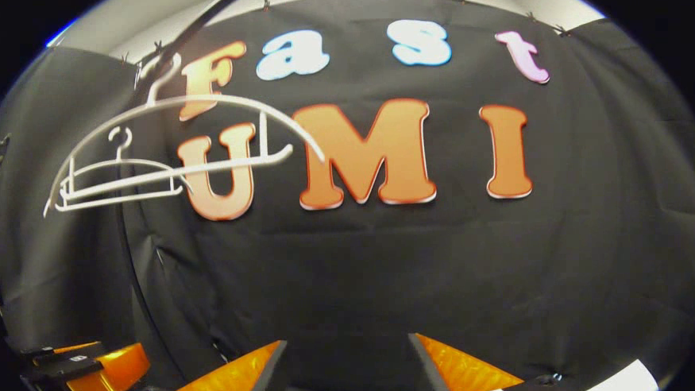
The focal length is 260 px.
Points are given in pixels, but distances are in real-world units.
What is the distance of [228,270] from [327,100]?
685 millimetres

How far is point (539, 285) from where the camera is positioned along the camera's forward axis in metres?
0.608

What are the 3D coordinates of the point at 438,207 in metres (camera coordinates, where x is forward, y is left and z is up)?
(0.653, -0.246, -0.029)

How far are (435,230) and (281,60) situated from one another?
2.537ft

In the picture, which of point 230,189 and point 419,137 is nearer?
point 419,137

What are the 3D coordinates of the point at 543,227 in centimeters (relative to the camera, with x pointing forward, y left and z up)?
(61.5, -61.6, -8.2)

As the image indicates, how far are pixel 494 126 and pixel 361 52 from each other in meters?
0.472

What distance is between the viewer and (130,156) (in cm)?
72.9

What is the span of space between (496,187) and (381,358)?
71.5 cm

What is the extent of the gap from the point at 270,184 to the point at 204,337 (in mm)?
817

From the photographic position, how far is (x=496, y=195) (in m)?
0.635

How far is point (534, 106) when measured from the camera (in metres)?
0.622

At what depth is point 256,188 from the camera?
0.728m

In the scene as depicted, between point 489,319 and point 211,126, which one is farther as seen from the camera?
point 211,126

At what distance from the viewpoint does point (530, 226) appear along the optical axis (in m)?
0.620

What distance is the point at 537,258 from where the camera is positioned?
613mm

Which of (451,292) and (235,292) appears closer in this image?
(451,292)

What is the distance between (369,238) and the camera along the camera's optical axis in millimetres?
676

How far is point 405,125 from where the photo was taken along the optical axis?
2.182ft

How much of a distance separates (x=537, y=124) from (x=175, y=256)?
4.541ft

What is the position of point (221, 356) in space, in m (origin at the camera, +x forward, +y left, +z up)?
(0.819, 0.580, -0.800)
